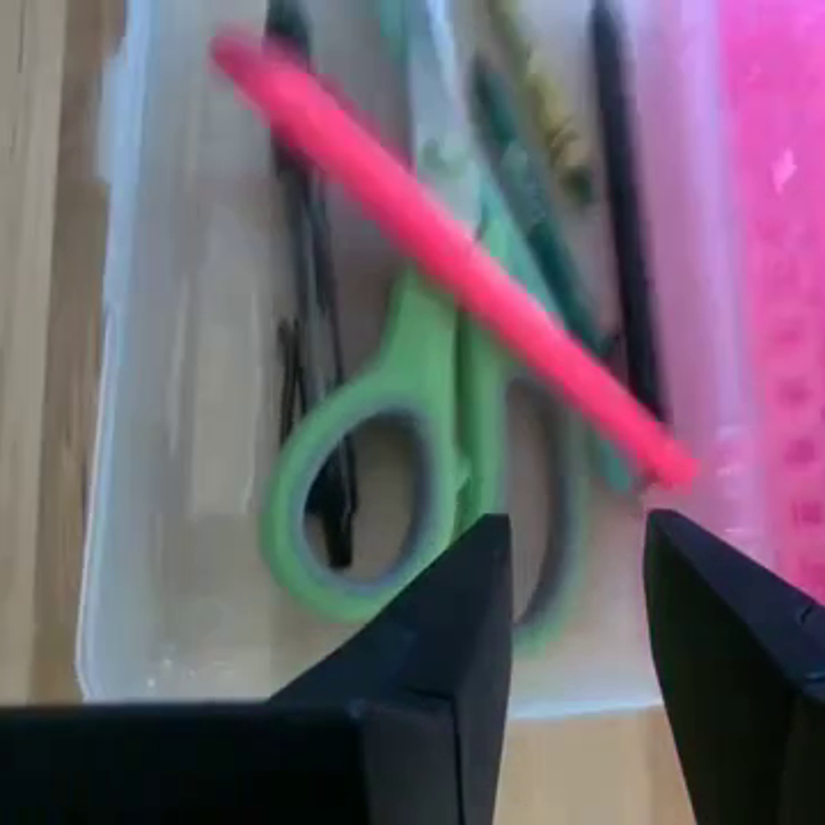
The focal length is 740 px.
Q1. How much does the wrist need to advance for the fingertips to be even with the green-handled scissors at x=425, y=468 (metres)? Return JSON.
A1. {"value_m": 0.049}

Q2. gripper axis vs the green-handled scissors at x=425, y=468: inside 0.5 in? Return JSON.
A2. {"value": false}

